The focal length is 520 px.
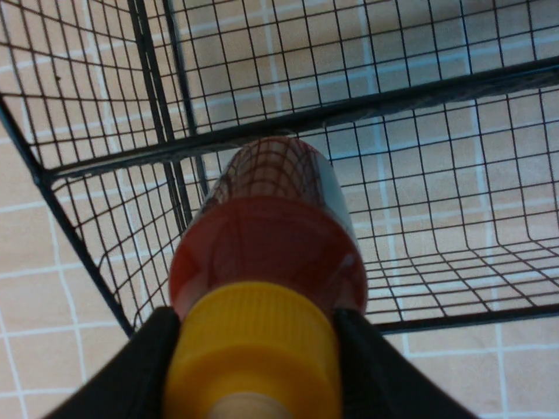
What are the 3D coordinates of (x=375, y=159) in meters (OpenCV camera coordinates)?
(0.050, -0.027, 0.282)

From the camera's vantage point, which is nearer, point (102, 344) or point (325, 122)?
point (325, 122)

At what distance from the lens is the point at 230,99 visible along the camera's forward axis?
0.282 meters

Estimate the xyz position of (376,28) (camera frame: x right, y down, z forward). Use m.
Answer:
(0.049, -0.091, 0.271)

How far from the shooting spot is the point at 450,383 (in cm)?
29.9

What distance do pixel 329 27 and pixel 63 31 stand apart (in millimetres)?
136

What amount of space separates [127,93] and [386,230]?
16.0 centimetres

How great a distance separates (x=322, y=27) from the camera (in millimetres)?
274

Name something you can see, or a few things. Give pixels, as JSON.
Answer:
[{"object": "red bottle", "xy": [267, 245]}, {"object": "rack mesh", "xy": [336, 114]}]

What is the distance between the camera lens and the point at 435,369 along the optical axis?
298mm

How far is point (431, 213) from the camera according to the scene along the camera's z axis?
285 millimetres

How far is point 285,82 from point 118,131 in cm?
9.4

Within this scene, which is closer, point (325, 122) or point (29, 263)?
point (325, 122)

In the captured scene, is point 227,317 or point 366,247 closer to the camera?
point 227,317

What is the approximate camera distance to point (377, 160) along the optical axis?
28.2 centimetres

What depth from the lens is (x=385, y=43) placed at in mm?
272

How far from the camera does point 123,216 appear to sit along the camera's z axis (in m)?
0.298

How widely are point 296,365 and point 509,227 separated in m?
0.233
